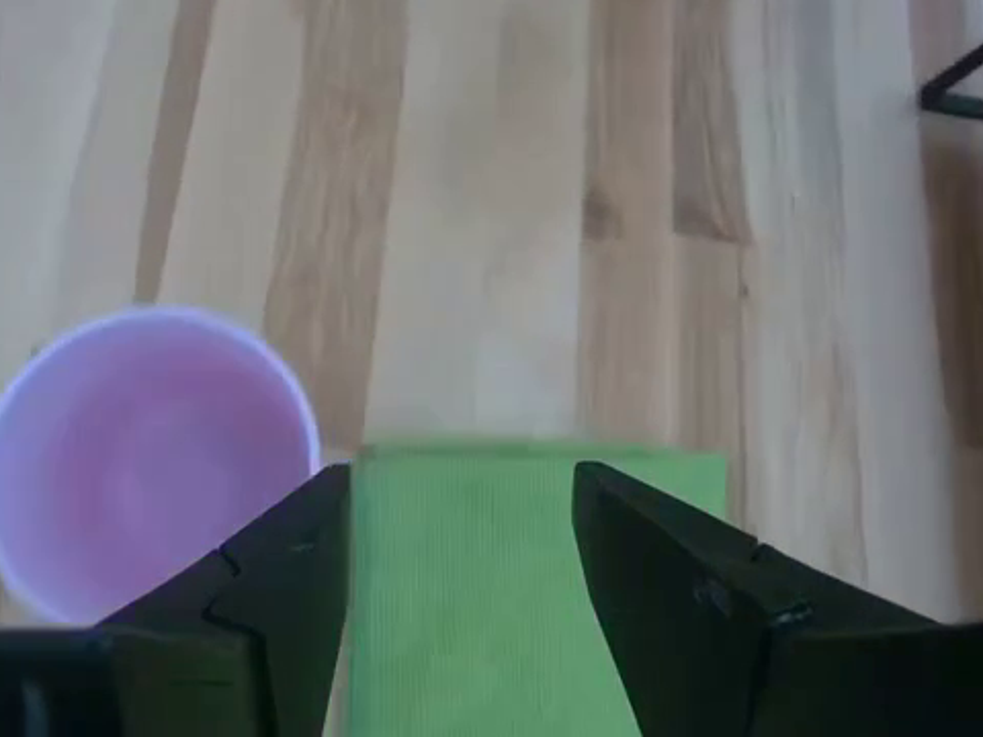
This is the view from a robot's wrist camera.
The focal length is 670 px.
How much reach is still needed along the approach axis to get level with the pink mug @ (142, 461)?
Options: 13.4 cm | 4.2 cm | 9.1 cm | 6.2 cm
13.4 cm
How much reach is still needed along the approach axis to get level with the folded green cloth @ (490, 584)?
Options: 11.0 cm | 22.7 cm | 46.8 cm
11.0 cm
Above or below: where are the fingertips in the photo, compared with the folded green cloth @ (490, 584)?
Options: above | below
above
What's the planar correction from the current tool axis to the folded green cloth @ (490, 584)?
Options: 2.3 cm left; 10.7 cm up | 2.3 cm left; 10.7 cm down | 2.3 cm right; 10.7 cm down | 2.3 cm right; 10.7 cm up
2.3 cm right; 10.7 cm down
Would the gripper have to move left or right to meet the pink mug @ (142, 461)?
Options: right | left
left
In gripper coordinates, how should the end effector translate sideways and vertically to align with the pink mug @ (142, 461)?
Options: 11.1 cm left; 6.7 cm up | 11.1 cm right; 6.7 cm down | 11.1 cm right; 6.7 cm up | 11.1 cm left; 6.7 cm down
11.1 cm left; 6.7 cm down
